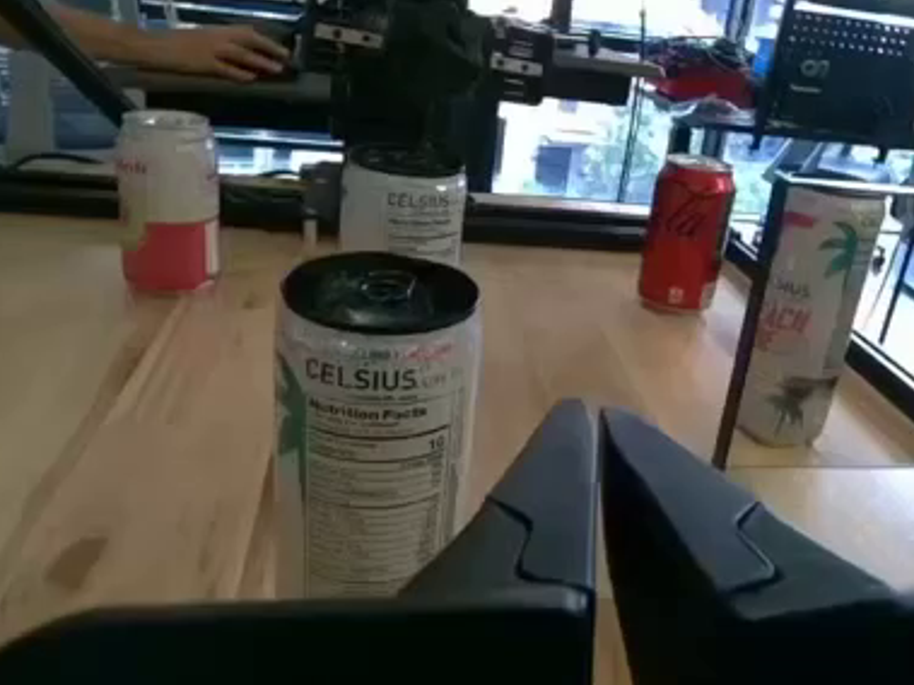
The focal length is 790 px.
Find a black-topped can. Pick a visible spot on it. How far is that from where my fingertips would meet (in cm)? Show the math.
Where the fingertips would meet: at (614, 433), depth ≈ 10.9 cm
Black-topped can: at (375, 425), depth ≈ 19.5 cm
Forward = object depth − fingertip depth = 19.5 − 10.9 = 8.6 cm
Right of the fingertips ≈ -5.1 cm
Down from the fingertips ≈ 1.3 cm
Straight-line distance = √(forward² + right² + down²) = √(8.6² + (-5.1)² + 1.3²) = 10.1 cm
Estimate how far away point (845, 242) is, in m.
0.42
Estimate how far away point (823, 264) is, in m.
0.43
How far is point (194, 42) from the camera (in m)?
1.02
